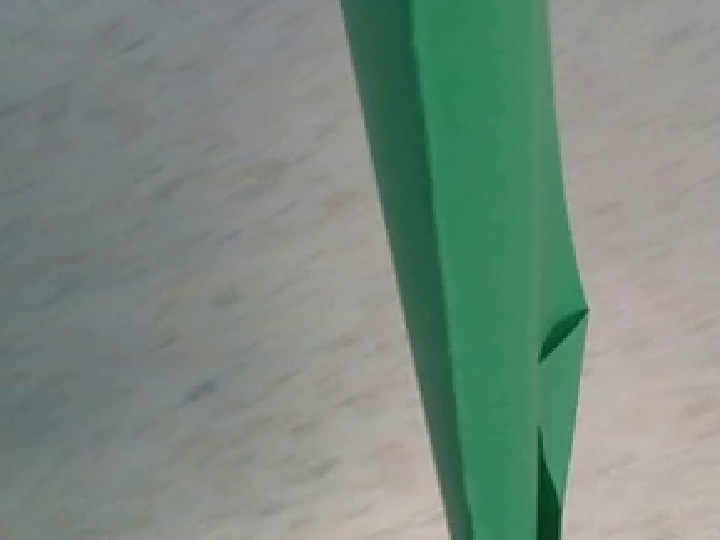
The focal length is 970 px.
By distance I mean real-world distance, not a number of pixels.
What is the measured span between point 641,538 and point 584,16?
17.4cm

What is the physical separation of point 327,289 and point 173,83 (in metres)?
0.07

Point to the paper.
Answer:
(454, 125)

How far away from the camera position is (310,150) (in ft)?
0.97

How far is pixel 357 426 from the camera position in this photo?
27.3cm

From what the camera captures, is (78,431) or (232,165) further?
(232,165)

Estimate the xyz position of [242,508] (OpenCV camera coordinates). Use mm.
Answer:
(-31, 64, 262)

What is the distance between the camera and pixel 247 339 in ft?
0.91

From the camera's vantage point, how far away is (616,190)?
0.31 metres

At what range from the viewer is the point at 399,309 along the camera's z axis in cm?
28.5

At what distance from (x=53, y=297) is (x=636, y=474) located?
17.2cm

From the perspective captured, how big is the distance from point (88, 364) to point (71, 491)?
33 mm

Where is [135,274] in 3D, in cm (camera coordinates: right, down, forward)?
(-6.0, 0.2, 27.7)

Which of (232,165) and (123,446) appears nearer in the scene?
(123,446)

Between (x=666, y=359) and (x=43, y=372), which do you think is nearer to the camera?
(x=43, y=372)

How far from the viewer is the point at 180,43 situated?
30.0 cm

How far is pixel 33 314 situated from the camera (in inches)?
10.62

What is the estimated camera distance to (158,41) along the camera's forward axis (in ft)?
0.98
